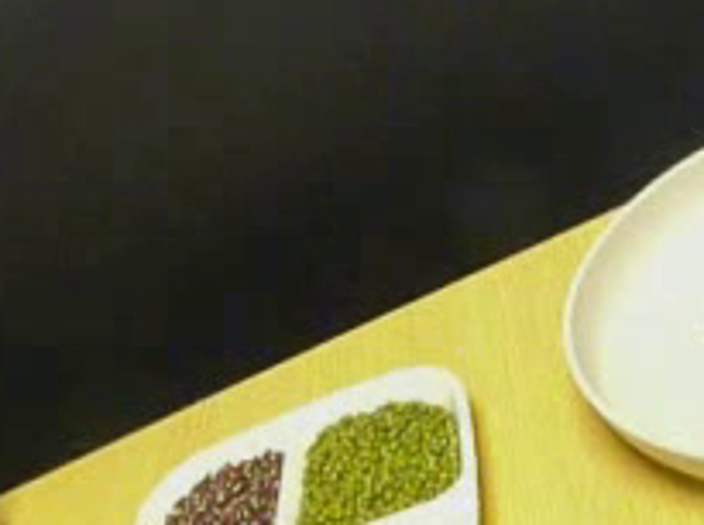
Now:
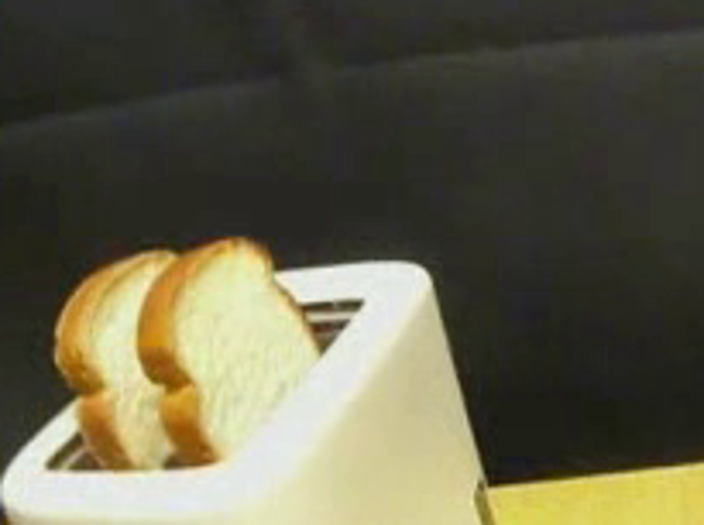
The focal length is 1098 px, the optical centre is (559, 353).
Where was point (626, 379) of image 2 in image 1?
[132, 330]
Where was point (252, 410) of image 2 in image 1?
out of view
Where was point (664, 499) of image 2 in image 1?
[138, 465]
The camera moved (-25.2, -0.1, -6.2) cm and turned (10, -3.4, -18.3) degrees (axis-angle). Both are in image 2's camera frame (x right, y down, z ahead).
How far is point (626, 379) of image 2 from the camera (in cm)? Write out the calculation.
Match in image 1: (132, 330)
Lens distortion: too large to triangulate
Depth by eye: about 68.7 cm
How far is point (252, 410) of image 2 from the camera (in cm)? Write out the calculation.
Match in image 1: out of view, so can't triangulate
Depth by eye: about 38.2 cm
